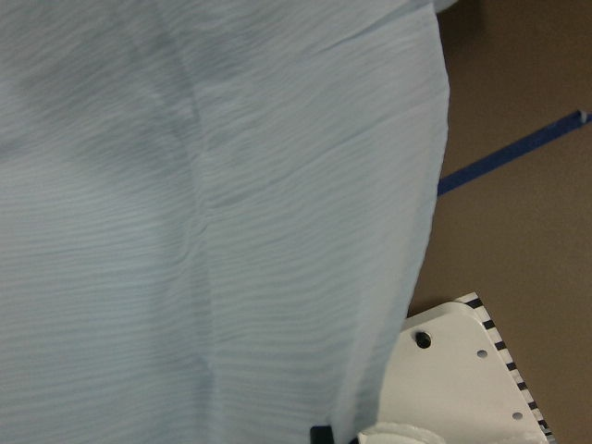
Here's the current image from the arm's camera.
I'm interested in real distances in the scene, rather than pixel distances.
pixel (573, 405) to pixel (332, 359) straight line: 24.0 cm
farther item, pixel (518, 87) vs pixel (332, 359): pixel (518, 87)
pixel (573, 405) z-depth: 30.7 cm
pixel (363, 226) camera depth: 22.6 cm
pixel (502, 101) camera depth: 25.4 cm
